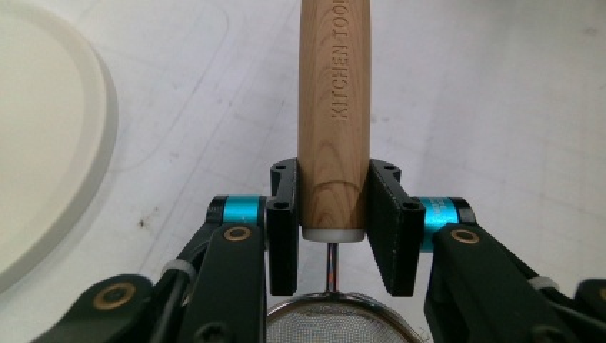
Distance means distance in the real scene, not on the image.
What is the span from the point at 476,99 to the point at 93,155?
0.239 m

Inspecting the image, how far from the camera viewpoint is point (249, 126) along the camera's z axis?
0.624 feet

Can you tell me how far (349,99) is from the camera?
97 millimetres

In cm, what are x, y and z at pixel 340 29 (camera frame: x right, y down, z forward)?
(1.2, -4.4, 9.6)

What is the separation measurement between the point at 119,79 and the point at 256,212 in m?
0.169

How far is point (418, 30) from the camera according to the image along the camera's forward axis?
230mm

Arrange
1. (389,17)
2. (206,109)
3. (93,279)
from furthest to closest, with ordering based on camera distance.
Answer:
(389,17), (206,109), (93,279)

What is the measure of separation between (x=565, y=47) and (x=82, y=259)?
13.76 inches

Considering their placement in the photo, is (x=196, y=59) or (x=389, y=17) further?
(x=389, y=17)

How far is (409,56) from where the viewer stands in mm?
220

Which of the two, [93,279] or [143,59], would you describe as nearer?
[93,279]

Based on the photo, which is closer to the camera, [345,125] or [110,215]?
[345,125]

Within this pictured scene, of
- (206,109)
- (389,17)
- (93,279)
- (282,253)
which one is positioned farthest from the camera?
(389,17)

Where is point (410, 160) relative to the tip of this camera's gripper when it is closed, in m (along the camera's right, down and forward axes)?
(0.056, -0.014, 0.076)

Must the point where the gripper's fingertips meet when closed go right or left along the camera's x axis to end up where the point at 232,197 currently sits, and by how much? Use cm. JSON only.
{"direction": "left", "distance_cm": 3.0}

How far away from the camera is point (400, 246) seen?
0.257 feet

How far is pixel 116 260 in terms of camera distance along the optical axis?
0.156 m

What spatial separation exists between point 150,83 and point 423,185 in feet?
0.594

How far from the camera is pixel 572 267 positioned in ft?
0.560

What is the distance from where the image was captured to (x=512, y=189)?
0.186 m

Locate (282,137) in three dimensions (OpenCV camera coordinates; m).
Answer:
(-0.013, -0.021, 0.189)

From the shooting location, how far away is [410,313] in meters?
0.154

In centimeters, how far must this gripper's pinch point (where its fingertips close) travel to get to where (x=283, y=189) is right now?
3.0

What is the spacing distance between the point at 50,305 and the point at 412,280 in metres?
0.166

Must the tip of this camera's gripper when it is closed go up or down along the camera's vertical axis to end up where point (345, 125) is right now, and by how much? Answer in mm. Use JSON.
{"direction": "up", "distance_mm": 22}

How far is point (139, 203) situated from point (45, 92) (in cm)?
8.9

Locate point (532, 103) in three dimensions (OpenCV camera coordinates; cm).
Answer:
(15.8, -4.7, 21.3)
